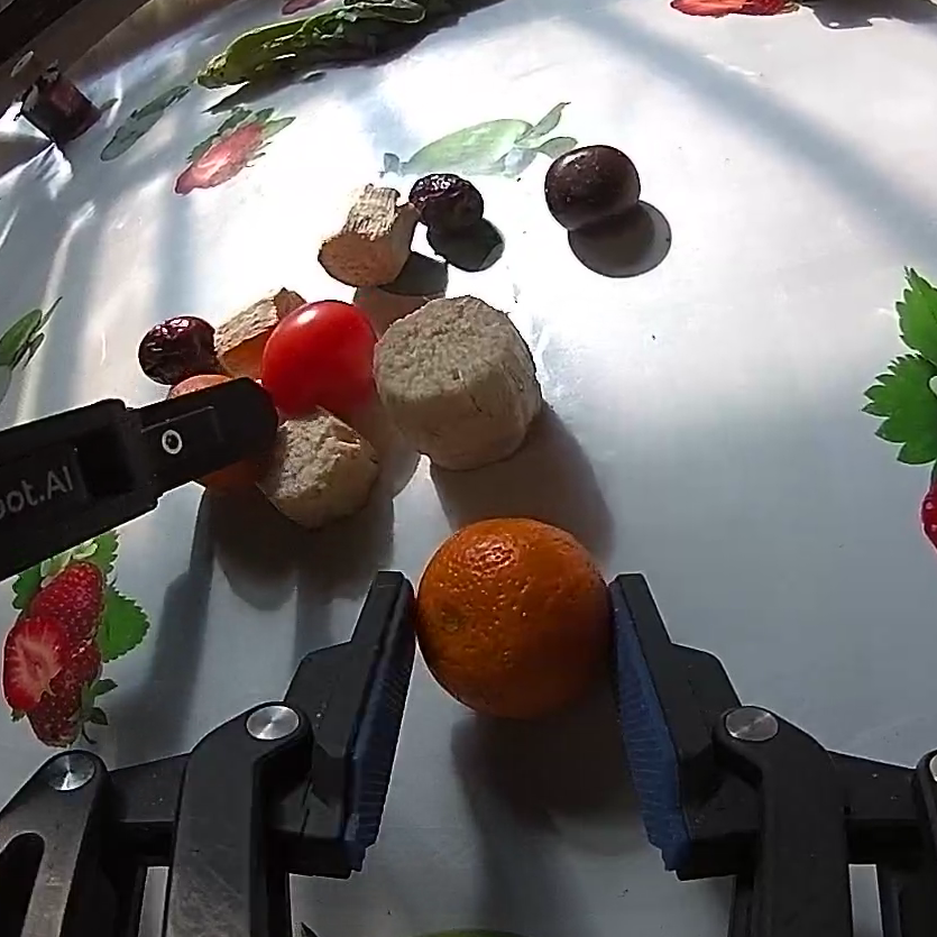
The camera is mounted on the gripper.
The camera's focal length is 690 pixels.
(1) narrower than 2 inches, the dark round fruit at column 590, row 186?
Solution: yes
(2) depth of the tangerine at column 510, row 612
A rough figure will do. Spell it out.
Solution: four inches
